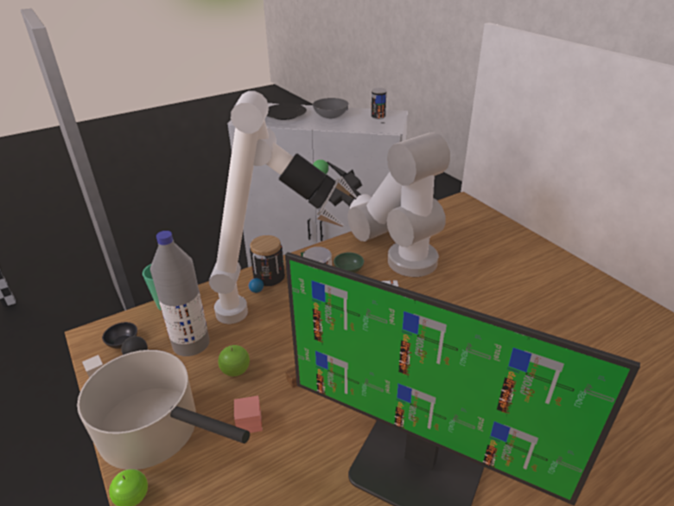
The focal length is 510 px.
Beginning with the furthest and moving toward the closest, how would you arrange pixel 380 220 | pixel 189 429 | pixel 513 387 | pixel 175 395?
pixel 380 220, pixel 175 395, pixel 189 429, pixel 513 387

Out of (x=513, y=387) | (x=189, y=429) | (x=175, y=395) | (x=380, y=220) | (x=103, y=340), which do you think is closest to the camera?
(x=513, y=387)

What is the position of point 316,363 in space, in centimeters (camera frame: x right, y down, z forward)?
(-3.7, 20.0, 92.7)

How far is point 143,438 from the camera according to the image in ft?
3.022

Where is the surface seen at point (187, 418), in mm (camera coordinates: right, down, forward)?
(-268, 295, 917)

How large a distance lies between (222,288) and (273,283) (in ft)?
0.653

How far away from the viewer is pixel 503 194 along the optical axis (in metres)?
1.671

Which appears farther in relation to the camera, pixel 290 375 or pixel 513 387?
pixel 290 375

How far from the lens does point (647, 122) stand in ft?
3.950

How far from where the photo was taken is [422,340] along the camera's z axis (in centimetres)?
76.6

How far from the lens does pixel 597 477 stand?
93.7cm

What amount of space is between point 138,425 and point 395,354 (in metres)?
0.578

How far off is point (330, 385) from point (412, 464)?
215 mm

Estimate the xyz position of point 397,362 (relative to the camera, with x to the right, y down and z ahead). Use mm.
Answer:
(98, 176, 819)

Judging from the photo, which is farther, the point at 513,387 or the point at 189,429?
the point at 189,429

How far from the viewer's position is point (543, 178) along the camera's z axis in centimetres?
151.2

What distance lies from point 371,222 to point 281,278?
0.307 metres

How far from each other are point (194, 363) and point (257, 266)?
12.18 inches

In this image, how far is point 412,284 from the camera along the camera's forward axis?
1.406 meters

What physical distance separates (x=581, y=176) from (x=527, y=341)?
35.43 inches

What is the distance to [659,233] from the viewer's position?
4.146ft

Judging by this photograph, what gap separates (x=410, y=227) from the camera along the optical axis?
1.336 meters

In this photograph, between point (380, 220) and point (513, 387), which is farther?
point (380, 220)
